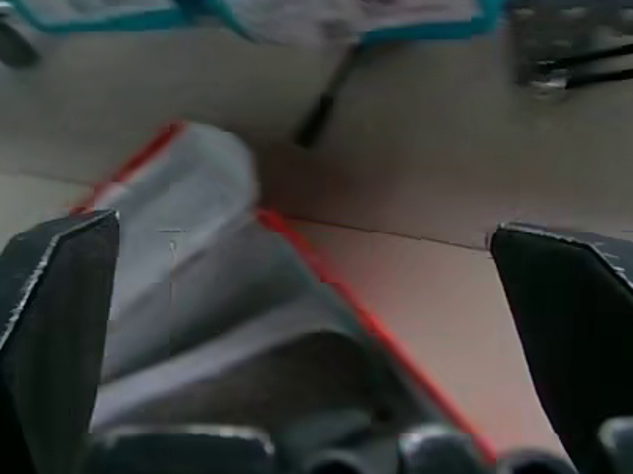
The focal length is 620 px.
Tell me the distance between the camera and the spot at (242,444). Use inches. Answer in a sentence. The camera sees the spot at (242,444) at a depth of 2.2 in.
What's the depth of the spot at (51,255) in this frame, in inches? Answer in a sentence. The camera is separated from the spot at (51,255) by 2.8 in.
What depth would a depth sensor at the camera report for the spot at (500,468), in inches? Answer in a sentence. Relative to the camera, the spot at (500,468) sits at a depth of 2.3 in.
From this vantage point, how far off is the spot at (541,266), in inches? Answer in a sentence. The camera is separated from the spot at (541,266) by 3.5 in.
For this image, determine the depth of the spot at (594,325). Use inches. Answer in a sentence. The photo places the spot at (594,325) at a depth of 3.0 in.
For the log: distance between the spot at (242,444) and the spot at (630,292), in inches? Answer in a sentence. The actual distance between the spot at (242,444) and the spot at (630,292) is close to 1.8 in.
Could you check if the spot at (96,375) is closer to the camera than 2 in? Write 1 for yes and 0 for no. 0
